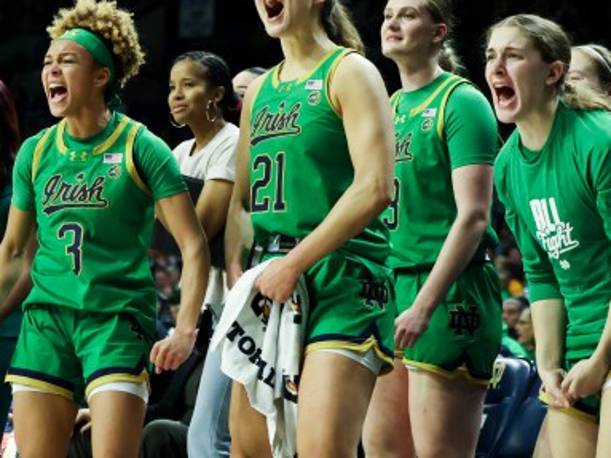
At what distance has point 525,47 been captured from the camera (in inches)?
163

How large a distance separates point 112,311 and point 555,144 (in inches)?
52.9

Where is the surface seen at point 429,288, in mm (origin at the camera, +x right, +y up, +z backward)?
(332, -158, -4082)

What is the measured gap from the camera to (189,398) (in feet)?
19.6

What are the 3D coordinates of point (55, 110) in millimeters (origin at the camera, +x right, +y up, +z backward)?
(-750, 354, -4528)

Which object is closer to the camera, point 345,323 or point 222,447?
point 345,323

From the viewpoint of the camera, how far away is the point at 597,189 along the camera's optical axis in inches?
154

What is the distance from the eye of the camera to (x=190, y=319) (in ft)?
14.0

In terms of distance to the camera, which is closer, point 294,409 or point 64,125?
point 294,409

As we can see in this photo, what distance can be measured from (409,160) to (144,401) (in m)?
1.04

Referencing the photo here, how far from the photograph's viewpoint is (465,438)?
170 inches

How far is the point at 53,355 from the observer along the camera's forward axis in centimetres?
433

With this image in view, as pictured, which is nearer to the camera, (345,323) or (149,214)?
(345,323)

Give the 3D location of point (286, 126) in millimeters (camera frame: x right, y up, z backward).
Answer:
(-49, 264, -3933)

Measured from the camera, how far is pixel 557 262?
13.2 feet

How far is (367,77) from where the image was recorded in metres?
3.88

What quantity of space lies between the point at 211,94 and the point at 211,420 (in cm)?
113

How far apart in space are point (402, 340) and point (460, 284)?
45 cm

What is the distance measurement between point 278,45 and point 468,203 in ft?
44.3

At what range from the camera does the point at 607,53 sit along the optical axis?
4.57 m

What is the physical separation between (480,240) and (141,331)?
101 centimetres
